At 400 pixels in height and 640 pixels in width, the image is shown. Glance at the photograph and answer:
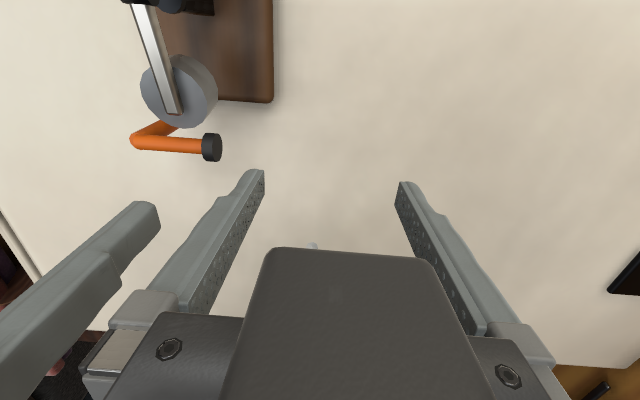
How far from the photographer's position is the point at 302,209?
352mm

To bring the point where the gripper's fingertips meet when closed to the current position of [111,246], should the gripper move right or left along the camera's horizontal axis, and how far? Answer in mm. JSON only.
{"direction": "left", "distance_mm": 90}

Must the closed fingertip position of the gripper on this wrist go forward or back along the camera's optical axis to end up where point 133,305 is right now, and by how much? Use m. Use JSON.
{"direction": "back", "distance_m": 0.098}

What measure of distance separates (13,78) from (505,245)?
60.3cm

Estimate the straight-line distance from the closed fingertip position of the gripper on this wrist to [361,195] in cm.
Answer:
17.5

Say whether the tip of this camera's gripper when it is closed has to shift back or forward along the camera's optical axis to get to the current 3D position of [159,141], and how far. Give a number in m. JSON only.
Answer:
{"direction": "forward", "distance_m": 0.037}

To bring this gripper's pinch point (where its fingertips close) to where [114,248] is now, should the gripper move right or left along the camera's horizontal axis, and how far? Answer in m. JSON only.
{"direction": "left", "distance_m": 0.089}

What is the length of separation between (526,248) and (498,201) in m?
0.096

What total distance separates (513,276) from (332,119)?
13.83 inches

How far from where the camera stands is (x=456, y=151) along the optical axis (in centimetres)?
30.5

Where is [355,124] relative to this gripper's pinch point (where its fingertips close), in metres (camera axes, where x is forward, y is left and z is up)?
(0.125, -0.031, 0.073)

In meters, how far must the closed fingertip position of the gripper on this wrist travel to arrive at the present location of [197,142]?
0.111

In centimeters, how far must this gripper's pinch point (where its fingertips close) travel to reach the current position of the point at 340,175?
15.9

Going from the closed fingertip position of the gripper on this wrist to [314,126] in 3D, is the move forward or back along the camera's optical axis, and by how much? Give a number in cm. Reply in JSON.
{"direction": "forward", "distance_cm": 12.7}

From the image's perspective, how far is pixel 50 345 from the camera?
0.272 ft

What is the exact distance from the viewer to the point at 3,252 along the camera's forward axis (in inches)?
21.46

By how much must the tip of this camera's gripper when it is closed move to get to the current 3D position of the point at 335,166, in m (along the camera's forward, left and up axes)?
(0.151, -0.012, 0.032)

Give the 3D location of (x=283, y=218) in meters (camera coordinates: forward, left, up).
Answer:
(0.360, 0.048, -0.024)

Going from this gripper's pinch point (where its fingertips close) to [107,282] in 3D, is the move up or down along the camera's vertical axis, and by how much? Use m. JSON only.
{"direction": "down", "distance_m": 0.039}

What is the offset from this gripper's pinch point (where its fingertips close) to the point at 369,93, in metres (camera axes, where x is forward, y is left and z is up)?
(0.108, -0.044, 0.100)
